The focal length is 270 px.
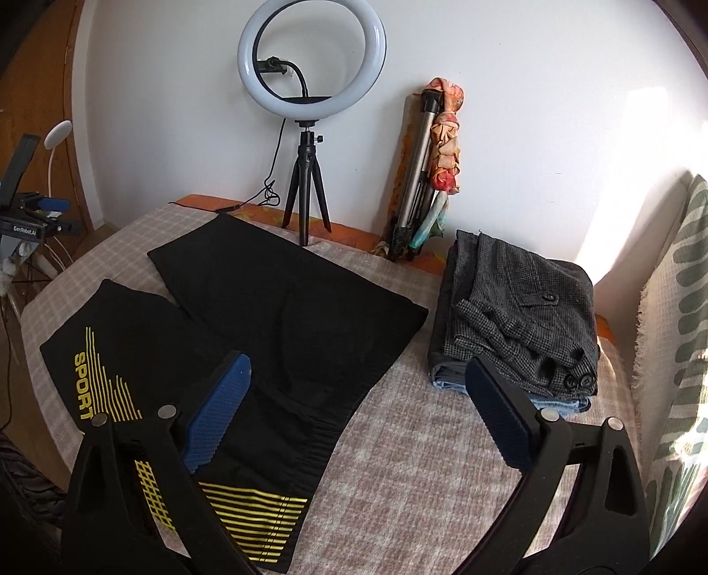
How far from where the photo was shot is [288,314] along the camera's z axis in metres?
0.338

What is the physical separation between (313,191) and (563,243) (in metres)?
0.516

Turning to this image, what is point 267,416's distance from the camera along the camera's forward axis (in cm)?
22.8

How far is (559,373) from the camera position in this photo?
20.9 centimetres

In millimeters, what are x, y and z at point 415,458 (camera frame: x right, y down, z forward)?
(59, 176, 222)

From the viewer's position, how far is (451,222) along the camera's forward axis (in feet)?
1.593

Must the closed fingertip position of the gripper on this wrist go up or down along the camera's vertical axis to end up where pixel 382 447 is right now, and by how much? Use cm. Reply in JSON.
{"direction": "down", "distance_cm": 12.8}

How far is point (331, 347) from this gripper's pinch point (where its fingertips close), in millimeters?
185

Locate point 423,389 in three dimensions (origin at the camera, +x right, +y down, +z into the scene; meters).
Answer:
(0.079, 0.126, 0.287)

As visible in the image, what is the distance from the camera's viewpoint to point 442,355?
26.9 cm

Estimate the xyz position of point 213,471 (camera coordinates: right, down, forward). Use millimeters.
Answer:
(-126, 171, 174)

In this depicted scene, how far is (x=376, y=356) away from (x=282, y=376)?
0.110 metres

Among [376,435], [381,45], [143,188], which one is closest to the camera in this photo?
[376,435]

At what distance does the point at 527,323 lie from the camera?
23.5 cm

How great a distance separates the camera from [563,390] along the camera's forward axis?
0.667 ft

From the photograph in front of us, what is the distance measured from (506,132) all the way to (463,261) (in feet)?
0.787

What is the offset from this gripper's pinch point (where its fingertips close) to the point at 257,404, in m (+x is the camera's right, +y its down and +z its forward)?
(-0.096, 0.086, 0.106)

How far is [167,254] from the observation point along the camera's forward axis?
1.397ft

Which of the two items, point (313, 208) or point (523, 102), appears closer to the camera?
point (523, 102)

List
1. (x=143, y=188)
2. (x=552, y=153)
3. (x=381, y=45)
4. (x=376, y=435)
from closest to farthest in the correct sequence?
(x=376, y=435) → (x=381, y=45) → (x=552, y=153) → (x=143, y=188)

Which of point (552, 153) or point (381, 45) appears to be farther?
point (552, 153)

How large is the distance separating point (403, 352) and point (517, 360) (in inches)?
5.67

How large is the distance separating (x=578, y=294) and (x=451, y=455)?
0.819ft

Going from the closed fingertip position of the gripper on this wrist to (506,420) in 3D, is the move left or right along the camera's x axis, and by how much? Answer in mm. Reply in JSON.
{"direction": "right", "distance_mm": 48}

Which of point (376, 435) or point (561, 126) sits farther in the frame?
point (561, 126)

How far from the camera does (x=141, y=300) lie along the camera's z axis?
0.314m

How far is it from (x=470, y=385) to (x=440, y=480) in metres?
0.184
